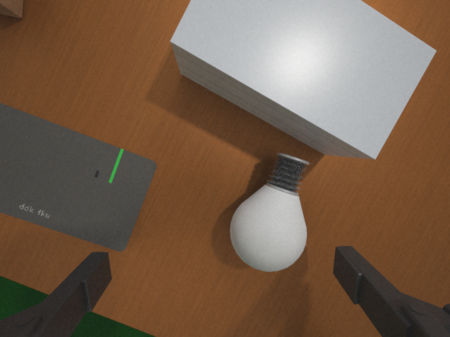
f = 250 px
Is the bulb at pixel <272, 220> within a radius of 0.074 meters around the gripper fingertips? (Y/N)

Y

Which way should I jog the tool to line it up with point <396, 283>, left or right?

right

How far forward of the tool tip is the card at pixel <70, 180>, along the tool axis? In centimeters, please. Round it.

2 centimeters

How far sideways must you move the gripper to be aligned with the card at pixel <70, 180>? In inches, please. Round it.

left 3 inches

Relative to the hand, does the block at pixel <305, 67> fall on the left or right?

right

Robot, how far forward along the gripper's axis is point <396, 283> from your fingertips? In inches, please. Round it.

1 inch

